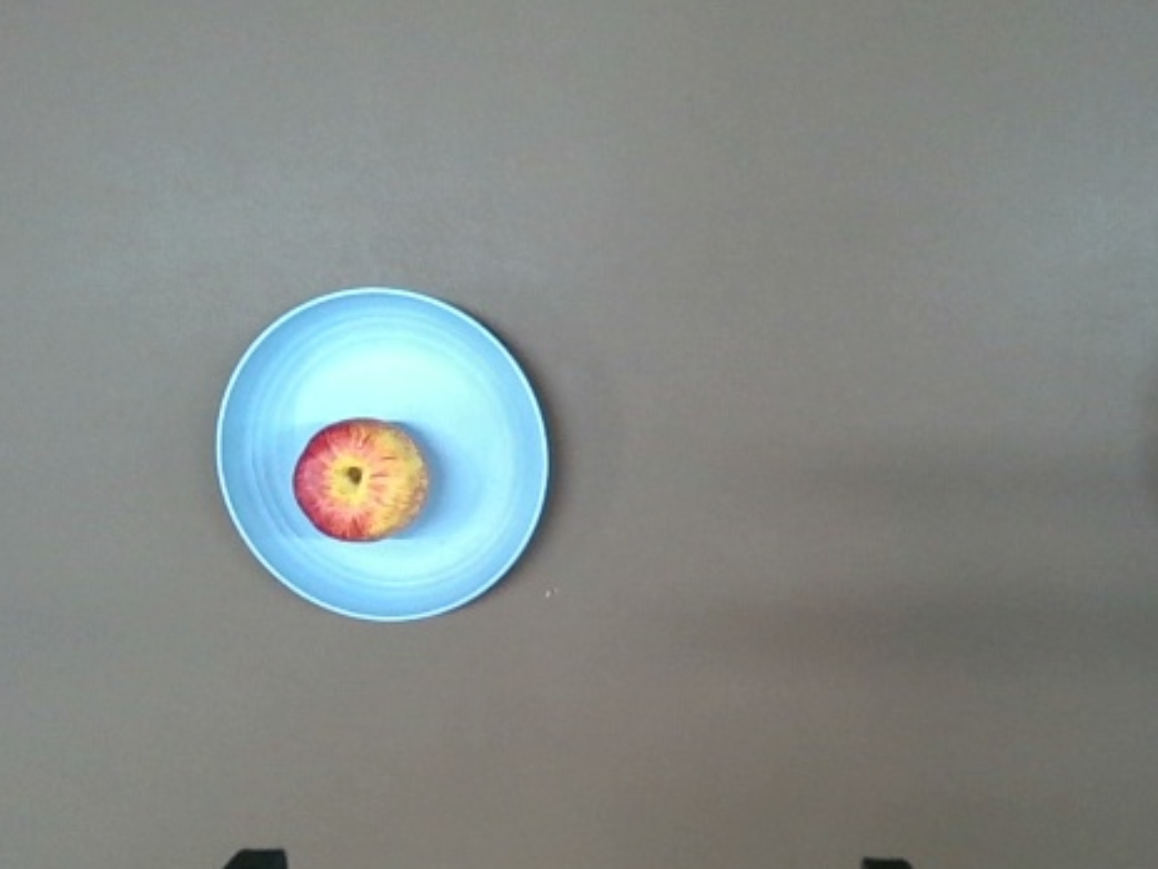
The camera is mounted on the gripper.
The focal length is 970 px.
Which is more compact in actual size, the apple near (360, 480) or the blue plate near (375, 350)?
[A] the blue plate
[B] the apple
[B]
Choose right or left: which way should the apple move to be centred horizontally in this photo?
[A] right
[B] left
[A]
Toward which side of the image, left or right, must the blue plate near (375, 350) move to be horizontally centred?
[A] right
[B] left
[A]
